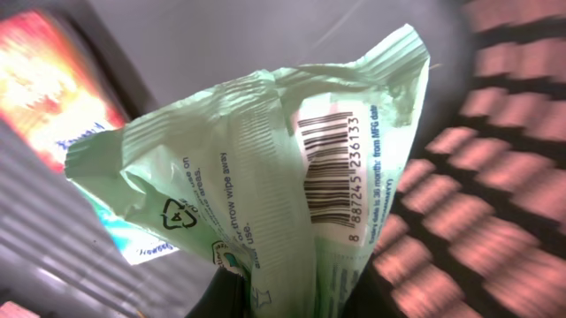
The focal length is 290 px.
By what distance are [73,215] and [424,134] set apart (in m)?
0.258

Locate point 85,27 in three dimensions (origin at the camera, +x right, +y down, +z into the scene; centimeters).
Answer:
(-11.8, -7.9, 16.8)

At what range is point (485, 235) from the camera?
0.431ft

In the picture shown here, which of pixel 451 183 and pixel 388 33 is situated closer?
pixel 451 183

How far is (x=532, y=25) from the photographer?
13.6 cm

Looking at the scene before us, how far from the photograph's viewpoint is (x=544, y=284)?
107 mm

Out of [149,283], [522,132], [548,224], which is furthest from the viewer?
[149,283]

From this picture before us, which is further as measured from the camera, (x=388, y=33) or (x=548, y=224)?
(x=388, y=33)

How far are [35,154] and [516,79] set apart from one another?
0.971ft

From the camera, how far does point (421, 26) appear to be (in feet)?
0.584

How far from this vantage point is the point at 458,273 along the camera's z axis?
13.0 centimetres

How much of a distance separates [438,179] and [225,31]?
0.155 metres

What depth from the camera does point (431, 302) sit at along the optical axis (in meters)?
0.130

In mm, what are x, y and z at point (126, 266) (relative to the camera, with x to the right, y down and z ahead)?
(-128, 86, 229)

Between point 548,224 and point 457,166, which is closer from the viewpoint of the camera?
point 548,224

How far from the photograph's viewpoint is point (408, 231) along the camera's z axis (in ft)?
0.531

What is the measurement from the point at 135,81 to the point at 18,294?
188 millimetres

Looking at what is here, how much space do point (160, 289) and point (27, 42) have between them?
195 millimetres

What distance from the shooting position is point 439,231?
0.149 meters

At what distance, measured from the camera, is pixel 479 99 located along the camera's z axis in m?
0.172

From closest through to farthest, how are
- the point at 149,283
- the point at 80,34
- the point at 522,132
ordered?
the point at 522,132, the point at 80,34, the point at 149,283

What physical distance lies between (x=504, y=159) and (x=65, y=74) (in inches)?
9.27

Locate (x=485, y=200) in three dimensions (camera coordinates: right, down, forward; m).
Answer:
(0.099, 0.020, 0.140)
